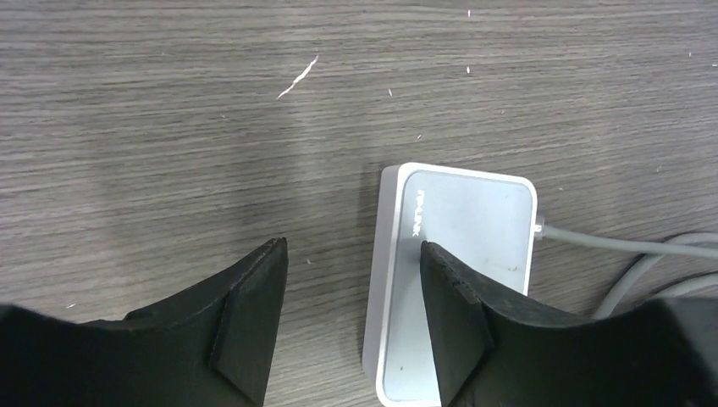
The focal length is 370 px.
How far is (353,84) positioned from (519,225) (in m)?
0.10

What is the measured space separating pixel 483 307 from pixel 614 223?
17.6cm

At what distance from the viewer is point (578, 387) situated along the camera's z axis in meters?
0.05

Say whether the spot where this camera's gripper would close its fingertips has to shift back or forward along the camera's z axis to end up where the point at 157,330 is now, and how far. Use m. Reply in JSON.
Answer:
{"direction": "back", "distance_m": 0.093}

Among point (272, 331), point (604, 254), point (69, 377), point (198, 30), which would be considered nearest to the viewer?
point (69, 377)

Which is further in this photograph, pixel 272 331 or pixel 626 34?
pixel 626 34

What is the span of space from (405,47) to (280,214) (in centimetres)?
9.6

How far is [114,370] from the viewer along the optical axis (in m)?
0.05

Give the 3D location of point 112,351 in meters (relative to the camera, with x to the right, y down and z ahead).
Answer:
(-0.032, 0.019, 0.047)

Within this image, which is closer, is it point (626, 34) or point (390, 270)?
point (390, 270)

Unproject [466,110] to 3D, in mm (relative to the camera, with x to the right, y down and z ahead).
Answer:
(53, -47, 179)

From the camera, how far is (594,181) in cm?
20.3

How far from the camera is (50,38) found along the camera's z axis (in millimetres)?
133

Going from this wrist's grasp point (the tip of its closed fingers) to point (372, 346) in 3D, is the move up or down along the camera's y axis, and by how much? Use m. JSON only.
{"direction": "down", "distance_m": 0.042}

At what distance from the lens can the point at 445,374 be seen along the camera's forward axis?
0.11 metres

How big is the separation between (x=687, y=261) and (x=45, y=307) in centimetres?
33.6

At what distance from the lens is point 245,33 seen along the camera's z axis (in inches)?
5.93

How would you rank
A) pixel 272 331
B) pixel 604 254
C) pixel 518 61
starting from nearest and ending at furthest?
pixel 272 331 < pixel 518 61 < pixel 604 254

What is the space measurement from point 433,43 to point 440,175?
6.8 cm

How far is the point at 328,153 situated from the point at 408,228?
0.159 ft

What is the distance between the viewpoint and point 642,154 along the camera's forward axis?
0.694 feet

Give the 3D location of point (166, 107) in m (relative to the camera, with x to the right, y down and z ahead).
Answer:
(-0.076, -0.039, 0.144)

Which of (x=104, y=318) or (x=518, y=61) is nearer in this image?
(x=104, y=318)

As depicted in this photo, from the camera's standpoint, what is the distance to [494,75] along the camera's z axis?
183mm

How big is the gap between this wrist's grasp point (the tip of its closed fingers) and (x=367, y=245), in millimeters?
21

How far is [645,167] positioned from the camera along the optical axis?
0.698ft

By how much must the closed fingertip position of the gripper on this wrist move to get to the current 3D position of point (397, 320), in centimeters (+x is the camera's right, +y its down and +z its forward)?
(1.8, 2.9, 0.0)
